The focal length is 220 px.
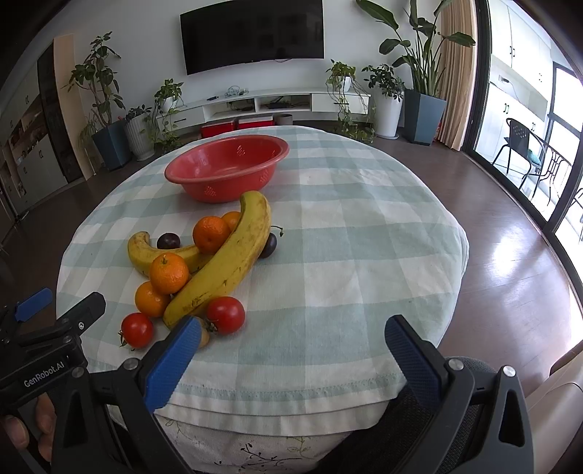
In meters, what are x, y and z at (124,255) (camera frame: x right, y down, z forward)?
(-0.234, 0.003, 0.248)

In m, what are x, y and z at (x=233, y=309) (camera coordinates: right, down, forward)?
(-0.047, 0.044, 0.170)

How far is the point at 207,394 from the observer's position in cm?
13.7

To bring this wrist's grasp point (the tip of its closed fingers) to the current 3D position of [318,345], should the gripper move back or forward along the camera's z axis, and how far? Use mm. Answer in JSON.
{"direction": "forward", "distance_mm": 39}

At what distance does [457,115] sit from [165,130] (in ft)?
9.73

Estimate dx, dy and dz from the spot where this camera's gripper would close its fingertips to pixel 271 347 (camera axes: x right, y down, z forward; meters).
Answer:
(-0.018, 0.039, 0.039)

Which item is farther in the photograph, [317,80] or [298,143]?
[317,80]

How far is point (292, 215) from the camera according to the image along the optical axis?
283 millimetres

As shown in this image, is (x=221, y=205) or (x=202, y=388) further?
(x=221, y=205)

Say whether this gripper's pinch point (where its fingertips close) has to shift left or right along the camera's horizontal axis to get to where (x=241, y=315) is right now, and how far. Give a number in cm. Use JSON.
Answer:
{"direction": "left", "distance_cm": 4.3}

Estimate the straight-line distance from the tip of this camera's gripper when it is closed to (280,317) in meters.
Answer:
0.06

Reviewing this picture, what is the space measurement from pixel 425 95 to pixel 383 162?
6.082 ft

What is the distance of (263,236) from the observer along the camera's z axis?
20.3 cm

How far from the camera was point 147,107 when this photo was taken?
1623mm

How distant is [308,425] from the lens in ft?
0.39

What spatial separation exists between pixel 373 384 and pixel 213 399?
11.9 cm

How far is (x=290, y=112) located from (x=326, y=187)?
81.73 inches

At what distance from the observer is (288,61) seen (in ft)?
5.13

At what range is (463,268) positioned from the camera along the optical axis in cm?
23.9

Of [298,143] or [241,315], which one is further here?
[298,143]

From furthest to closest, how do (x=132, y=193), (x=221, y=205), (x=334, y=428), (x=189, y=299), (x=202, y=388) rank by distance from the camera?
1. (x=132, y=193)
2. (x=221, y=205)
3. (x=189, y=299)
4. (x=202, y=388)
5. (x=334, y=428)

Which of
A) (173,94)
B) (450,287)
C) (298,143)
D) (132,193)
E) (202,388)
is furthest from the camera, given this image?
(173,94)

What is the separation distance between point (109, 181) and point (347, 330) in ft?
8.51

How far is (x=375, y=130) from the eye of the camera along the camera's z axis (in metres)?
1.82

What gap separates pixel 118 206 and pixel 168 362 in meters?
0.42

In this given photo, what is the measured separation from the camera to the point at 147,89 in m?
1.48

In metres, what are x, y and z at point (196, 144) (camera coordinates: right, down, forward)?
(-0.267, -0.303, 0.528)
